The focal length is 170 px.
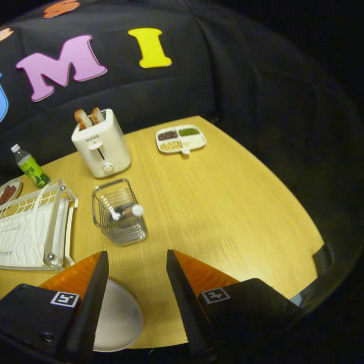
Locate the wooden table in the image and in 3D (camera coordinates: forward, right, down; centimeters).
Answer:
[224, 211], at (32.1, 8.7, 6.6)

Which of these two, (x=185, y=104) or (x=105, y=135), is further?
(x=185, y=104)

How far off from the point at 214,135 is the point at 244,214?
352mm

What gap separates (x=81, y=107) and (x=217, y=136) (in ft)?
1.833

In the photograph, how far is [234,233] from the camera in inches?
11.09

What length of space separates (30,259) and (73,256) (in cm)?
13.7

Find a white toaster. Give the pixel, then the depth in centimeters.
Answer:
(101, 144), 35.5 centimeters

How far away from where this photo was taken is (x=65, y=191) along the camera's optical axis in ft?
1.064

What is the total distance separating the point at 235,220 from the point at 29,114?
2.775 ft

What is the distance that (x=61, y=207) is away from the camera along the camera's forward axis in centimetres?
33.5

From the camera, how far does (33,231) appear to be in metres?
0.286

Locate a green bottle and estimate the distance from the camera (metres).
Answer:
(30, 166), 0.355 metres

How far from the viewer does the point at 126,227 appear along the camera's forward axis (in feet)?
0.756

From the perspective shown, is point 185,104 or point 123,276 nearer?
point 123,276

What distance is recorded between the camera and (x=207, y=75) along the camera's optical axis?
0.696 metres

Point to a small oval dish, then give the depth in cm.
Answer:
[6, 194], 39.7 cm

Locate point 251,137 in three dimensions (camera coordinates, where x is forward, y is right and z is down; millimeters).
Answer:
(806, 389, -268)

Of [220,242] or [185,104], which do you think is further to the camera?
[185,104]

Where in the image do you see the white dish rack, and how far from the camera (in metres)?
[24, 230], 0.286 metres

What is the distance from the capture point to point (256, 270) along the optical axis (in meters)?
0.221

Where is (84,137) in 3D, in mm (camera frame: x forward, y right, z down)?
(331, -223, -127)

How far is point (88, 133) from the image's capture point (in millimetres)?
335

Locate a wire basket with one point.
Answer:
(118, 218)
